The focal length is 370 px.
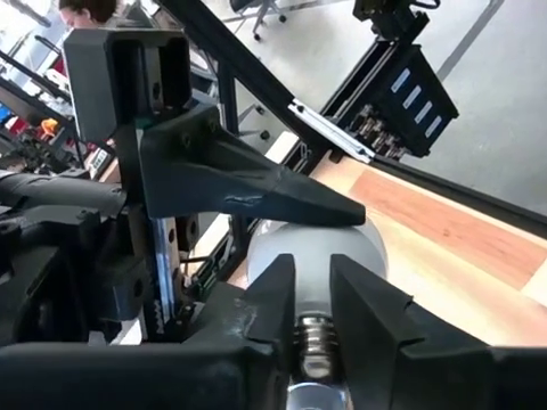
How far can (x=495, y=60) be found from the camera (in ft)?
5.002

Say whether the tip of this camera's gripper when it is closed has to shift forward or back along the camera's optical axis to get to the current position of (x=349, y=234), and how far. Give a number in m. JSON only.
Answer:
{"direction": "forward", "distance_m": 0.027}

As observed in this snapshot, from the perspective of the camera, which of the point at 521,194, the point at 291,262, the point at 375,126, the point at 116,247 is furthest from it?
the point at 521,194

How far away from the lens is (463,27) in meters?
1.777

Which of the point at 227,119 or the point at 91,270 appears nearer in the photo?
the point at 91,270

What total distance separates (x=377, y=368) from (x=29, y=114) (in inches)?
138.96

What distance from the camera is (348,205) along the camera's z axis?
0.455 feet

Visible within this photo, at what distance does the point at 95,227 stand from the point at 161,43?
0.072 meters

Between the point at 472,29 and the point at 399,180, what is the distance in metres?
1.665

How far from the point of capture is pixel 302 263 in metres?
0.124

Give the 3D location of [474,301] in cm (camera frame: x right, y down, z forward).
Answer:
(19.3, 9.3, 34.7)

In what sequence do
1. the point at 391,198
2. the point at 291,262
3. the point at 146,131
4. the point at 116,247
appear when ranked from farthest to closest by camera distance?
the point at 391,198, the point at 116,247, the point at 146,131, the point at 291,262

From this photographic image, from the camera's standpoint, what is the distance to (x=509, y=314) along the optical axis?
319 mm

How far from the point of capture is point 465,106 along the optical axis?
151.1 centimetres

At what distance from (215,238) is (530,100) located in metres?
1.281

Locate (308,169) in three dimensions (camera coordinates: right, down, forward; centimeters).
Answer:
(6.2, -6.3, 65.1)

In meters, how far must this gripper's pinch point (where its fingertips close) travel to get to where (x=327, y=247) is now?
0.021

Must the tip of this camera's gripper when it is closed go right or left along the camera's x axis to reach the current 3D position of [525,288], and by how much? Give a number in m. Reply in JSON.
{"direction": "right", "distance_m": 0.213}

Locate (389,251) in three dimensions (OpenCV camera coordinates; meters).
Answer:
(0.142, 0.057, 0.449)

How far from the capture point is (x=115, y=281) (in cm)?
14.1

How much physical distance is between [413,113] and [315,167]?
218mm

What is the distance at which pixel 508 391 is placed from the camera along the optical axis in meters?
0.035

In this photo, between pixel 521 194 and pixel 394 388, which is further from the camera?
pixel 521 194

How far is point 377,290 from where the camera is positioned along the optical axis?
78 millimetres

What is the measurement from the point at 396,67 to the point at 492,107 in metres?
1.010

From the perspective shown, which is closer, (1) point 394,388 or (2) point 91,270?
(1) point 394,388

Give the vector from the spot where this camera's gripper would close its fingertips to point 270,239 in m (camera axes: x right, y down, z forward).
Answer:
(-0.014, -0.007, 0.033)
